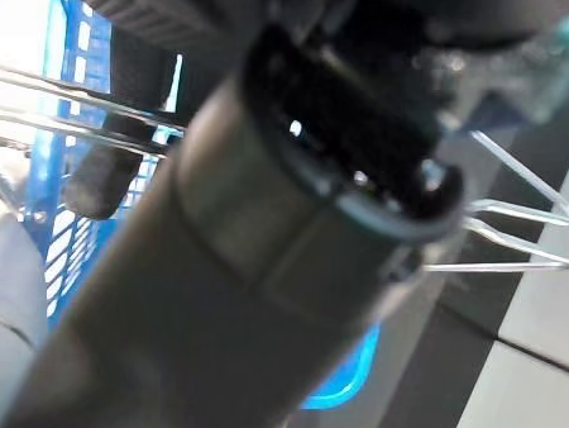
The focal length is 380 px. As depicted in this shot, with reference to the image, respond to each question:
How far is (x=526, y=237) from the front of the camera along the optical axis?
651mm

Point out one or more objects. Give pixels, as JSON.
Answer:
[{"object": "wire handles", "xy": [14, 77]}]

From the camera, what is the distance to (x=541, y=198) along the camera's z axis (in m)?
0.66

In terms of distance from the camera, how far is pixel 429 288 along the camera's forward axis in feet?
1.90

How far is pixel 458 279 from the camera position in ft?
1.97

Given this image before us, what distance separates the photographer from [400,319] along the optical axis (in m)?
0.56

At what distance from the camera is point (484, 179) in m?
0.60
